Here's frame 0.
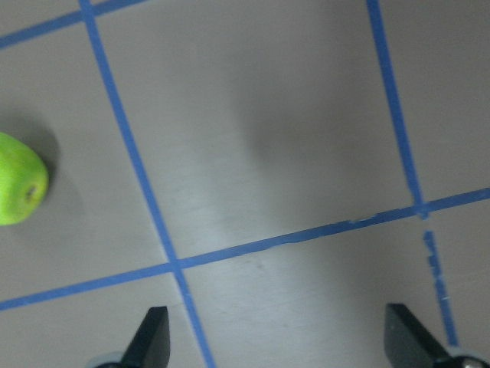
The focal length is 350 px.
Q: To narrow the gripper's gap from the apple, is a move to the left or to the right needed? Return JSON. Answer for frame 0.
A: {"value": "left"}
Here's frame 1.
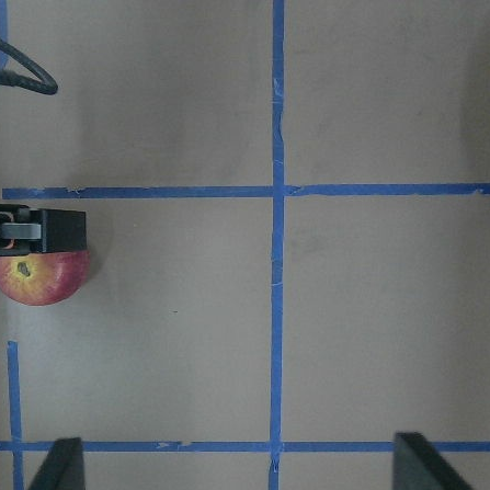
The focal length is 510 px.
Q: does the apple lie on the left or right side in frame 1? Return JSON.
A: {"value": "left"}
